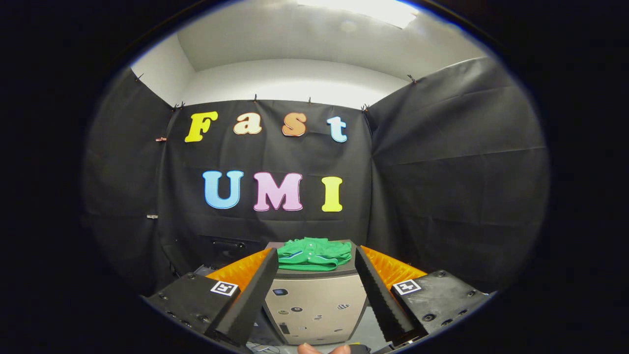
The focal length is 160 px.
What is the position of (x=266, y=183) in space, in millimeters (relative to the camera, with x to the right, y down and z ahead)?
(-340, -3, 1014)

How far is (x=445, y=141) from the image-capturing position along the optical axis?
0.59 metres

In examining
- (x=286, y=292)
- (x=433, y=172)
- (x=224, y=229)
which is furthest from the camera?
(x=224, y=229)

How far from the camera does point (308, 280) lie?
1.079ft

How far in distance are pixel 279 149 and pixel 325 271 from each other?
0.95 metres

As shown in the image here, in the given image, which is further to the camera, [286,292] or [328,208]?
[328,208]

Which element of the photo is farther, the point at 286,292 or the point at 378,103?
the point at 378,103

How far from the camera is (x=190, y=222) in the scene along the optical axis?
833 millimetres

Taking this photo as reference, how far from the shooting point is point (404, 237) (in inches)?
32.31

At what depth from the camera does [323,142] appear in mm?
1141

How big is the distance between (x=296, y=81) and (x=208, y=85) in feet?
3.12

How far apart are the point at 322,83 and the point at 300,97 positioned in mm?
333

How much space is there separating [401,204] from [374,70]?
1.97 m

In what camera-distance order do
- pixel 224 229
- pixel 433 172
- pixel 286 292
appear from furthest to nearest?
1. pixel 224 229
2. pixel 433 172
3. pixel 286 292

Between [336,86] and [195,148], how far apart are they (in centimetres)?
140.4

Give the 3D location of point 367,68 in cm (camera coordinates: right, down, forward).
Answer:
(63.7, -170.6, 148.6)

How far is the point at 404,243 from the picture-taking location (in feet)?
2.66

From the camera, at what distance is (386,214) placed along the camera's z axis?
38.31 inches

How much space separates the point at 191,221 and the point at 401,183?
1421mm

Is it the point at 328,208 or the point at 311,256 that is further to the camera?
the point at 328,208

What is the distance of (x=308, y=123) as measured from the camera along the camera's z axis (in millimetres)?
1155

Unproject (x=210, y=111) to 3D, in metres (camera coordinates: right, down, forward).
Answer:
(-0.907, -0.695, 0.991)

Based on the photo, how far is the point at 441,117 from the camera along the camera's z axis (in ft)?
1.95
